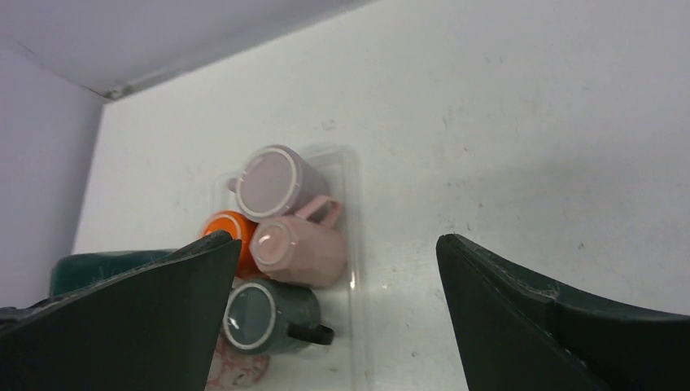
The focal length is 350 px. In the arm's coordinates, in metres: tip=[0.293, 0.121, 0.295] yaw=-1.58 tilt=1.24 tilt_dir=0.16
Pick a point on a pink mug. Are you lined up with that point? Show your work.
Pink mug: pixel (297, 245)
Where the gripper would land if it went straight down: (450, 286)
Offset right in the image: about -0.137 m
Offset up in the image: about 0.039 m
Image right, in the arm's axes = (cos(yaw), sin(yaw)) = (cos(-1.58), sin(-1.58)) = (-0.009, -1.000)
Image up, in the arm's axes = (-sin(yaw), cos(yaw)) = (1.000, -0.009)
Move = offset right * image right + offset up * image up = -0.137 * (-0.009, -1.000) + 0.039 * (1.000, -0.009) = (0.040, 0.137) m
Target = tip + move = (0.293, 0.121) + (0.040, 0.137) = (0.333, 0.258) m
Length of the move = sqrt(0.040^2 + 0.137^2) = 0.143 m
Lined up (within 0.02 m)? 0.143 >= 0.02, so no
